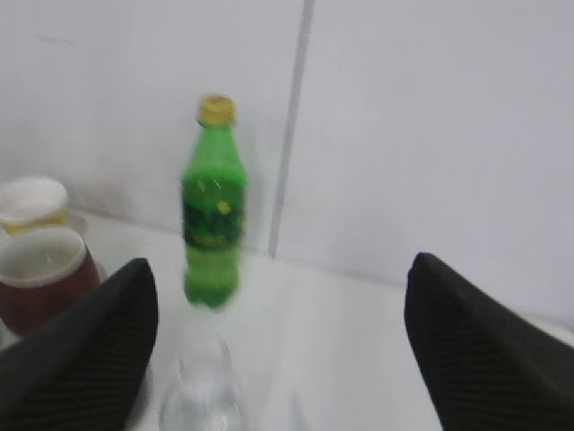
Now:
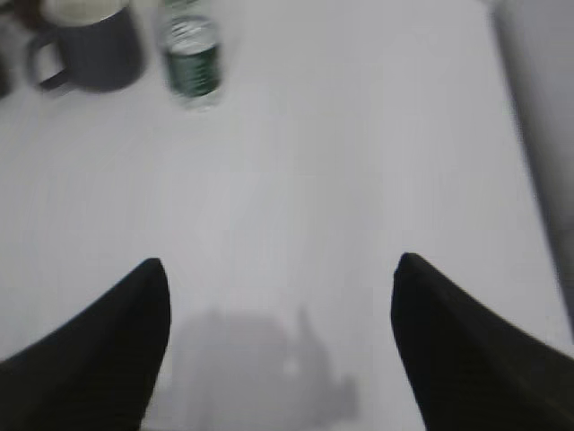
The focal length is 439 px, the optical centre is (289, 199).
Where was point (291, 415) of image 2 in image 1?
out of view
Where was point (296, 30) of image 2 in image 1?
[386, 331]
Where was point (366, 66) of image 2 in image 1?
hidden
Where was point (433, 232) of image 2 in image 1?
out of view
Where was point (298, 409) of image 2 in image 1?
out of view
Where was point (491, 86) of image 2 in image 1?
out of view
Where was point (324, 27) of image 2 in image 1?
hidden
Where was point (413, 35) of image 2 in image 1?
hidden
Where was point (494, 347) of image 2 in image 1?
on the gripper
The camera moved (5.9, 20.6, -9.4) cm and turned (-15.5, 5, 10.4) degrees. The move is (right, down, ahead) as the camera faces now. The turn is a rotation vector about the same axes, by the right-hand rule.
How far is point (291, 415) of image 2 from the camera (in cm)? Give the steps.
Same point in image 1: out of view, so can't triangulate
Depth by eye ~ 31.0 cm
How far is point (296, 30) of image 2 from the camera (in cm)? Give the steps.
Same point in image 1: (386, 331)
Lens distortion: small
Without the rotation = (386, 331) rotated by (15.5, -5, -10.4) degrees = (354, 193)
Parallax in y = 193 - 30 = 163 px
Pixels from centre = 193 - 199 = -6 px
Depth = (focal length * move down - pixels from centre * move ahead) / parallax = (439 * 20.6 - (-6) * (-9.4)) / 163 = (9043.4 - 56.4) / 163 = 8987 / 163 = 55.1 cm
